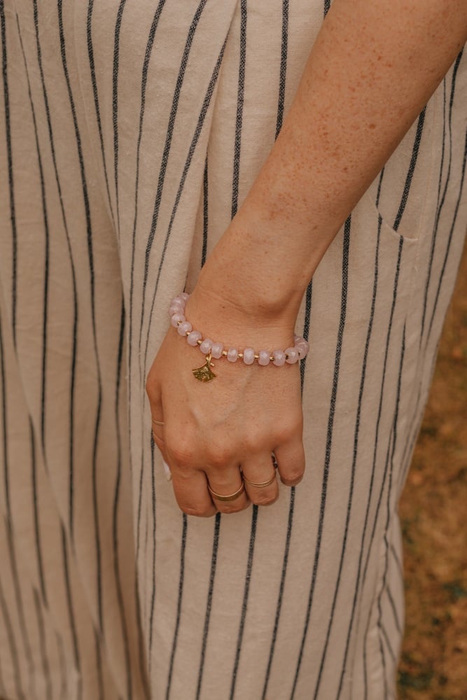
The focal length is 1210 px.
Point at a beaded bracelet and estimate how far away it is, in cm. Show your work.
Location: (230, 352)
Opposite edges: (171, 324), (302, 359)
Size in pixels = √((302 − 171)² + (359 − 324)²) = 136 px
True size ≈ 6.8 cm
Distance = focal length × true size / size in pixels = 1210 × 6.8 / 136 = 60.5 cm
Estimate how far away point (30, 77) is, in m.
0.674
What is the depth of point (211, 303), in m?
0.606
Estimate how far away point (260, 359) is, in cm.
60.5
